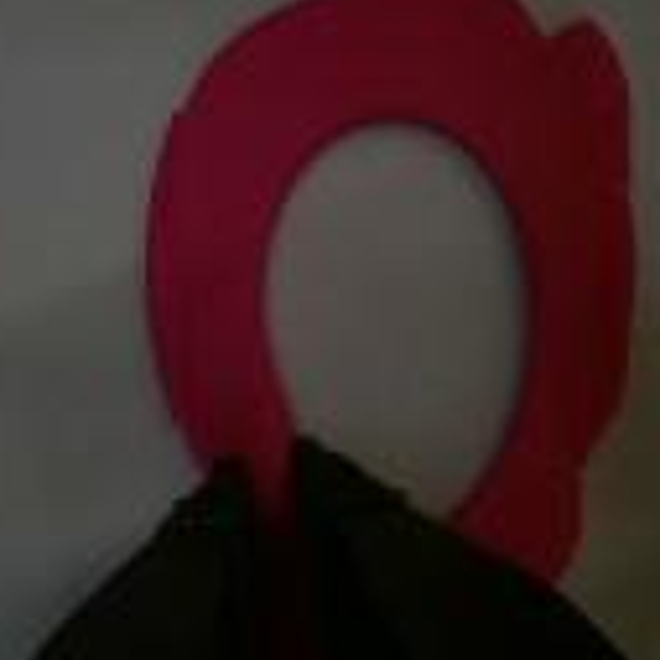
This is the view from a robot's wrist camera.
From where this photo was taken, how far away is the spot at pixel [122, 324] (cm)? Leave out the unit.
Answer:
14.0
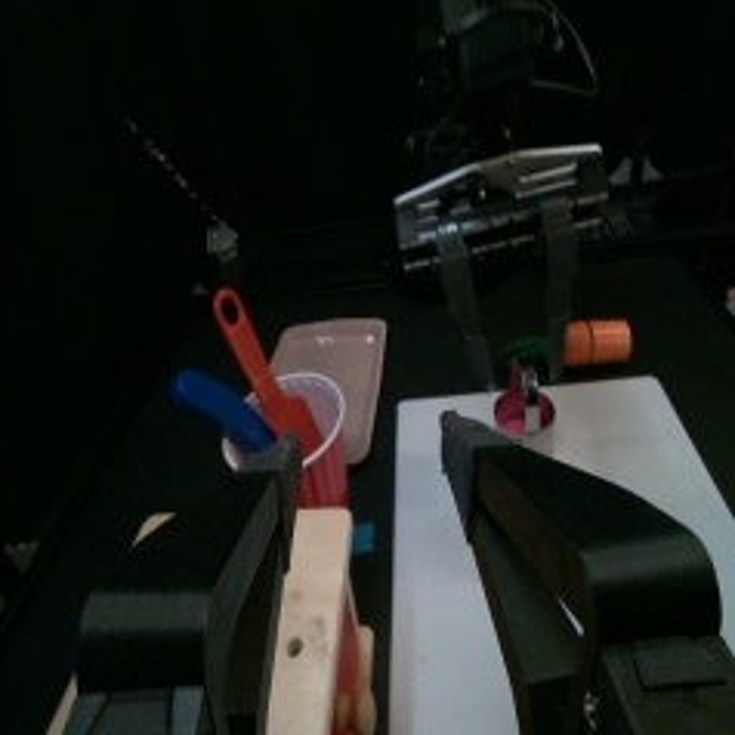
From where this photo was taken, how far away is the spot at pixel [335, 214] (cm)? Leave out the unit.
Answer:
86.5
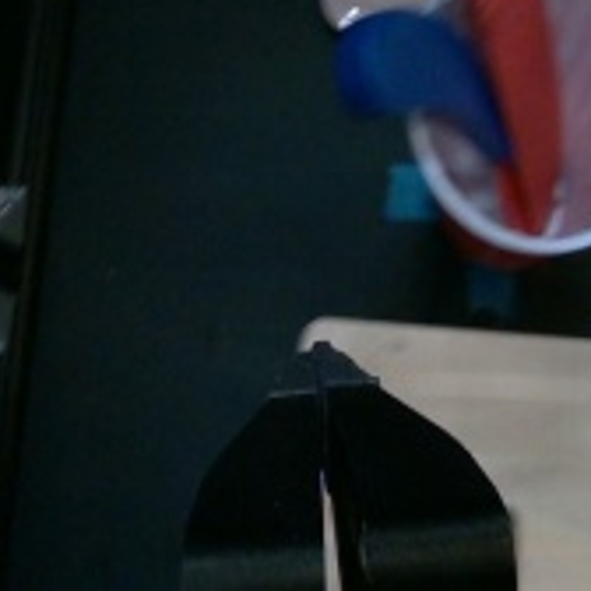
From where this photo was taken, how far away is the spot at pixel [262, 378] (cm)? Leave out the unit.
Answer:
32.7
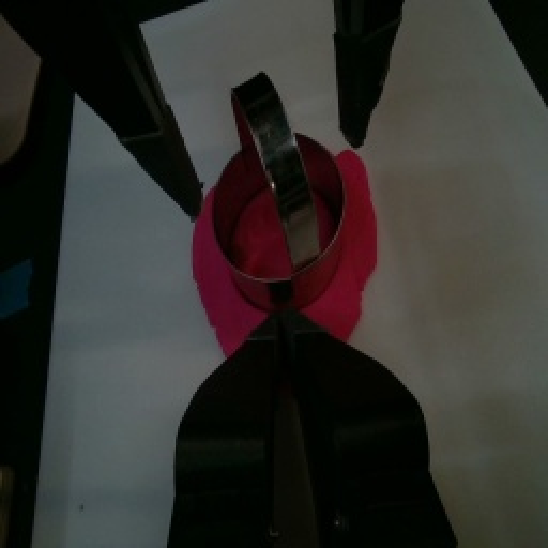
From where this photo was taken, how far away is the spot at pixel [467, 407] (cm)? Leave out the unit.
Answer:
13.1
